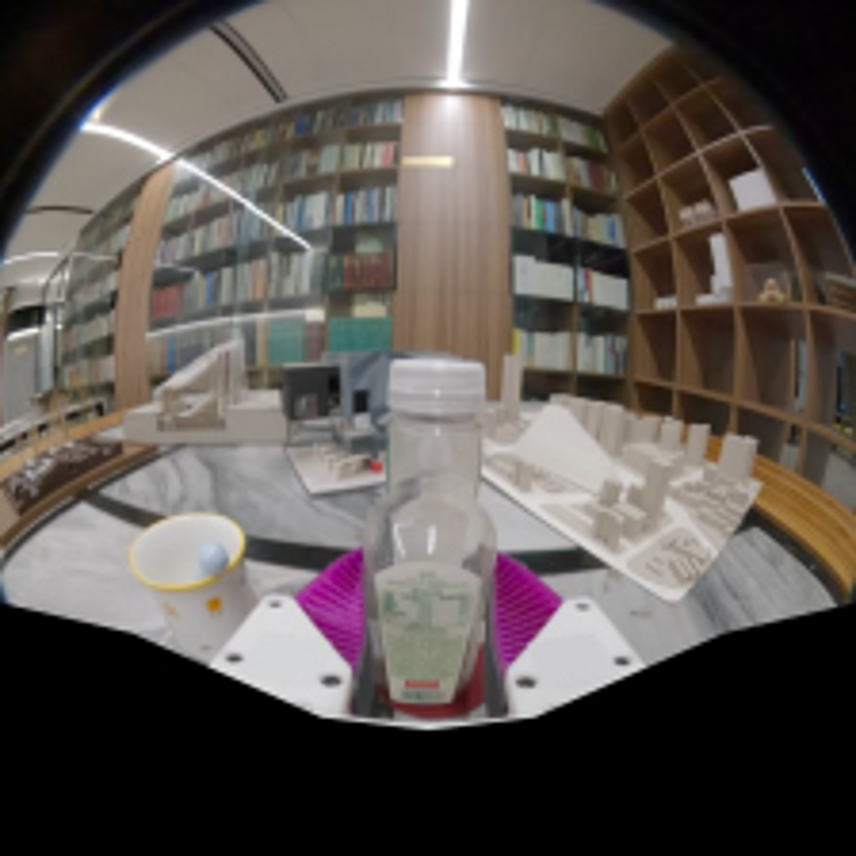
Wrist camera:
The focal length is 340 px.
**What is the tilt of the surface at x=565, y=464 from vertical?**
48°

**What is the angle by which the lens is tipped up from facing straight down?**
77°

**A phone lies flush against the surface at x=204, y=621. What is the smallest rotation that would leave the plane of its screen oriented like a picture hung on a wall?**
4°

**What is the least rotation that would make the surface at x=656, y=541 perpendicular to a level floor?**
89°

